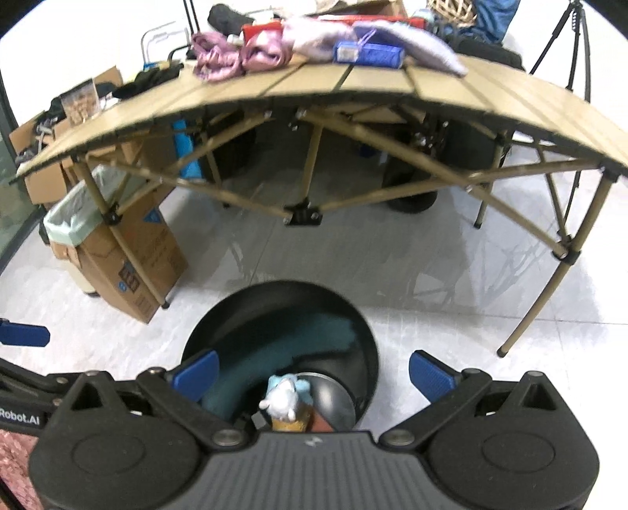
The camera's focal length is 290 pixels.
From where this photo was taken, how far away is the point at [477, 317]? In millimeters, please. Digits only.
596
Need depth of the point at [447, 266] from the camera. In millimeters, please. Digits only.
698
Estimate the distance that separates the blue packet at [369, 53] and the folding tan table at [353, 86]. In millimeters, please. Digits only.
119
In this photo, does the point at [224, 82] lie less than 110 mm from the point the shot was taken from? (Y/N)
N
